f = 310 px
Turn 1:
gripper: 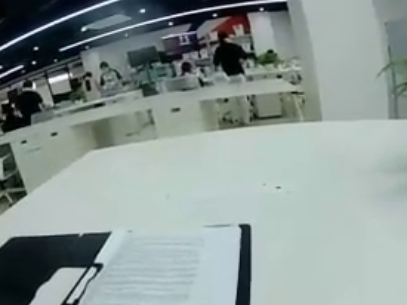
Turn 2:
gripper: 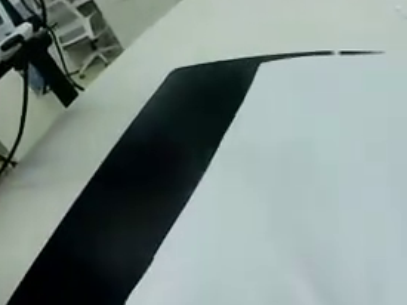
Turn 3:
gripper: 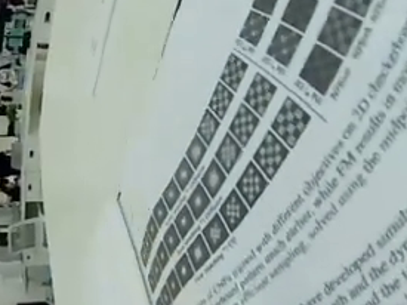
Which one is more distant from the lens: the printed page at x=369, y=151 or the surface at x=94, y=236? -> surface at x=94, y=236
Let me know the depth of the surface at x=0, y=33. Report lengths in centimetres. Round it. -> 434
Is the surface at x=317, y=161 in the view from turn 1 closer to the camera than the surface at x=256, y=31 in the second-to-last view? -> No
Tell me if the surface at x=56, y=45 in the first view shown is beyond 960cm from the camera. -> No
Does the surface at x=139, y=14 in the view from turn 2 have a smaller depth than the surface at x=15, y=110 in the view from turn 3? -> Yes
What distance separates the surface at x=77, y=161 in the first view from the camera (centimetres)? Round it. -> 112
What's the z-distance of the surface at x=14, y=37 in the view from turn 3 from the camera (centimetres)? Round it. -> 448
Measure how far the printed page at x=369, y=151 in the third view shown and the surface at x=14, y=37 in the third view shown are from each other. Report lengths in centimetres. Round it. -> 583
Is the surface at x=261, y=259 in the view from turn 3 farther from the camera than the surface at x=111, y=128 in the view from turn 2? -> No
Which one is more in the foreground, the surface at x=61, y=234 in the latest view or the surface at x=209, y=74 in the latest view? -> surface at x=209, y=74 in the latest view
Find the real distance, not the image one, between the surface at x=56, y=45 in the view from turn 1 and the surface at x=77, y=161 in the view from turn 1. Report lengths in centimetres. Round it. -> 547
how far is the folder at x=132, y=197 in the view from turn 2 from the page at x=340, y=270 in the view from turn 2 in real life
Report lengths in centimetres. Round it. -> 15
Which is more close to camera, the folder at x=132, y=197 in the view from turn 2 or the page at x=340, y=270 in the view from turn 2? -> page
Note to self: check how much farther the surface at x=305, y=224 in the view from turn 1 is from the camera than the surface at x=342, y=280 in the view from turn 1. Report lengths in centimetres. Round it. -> 14
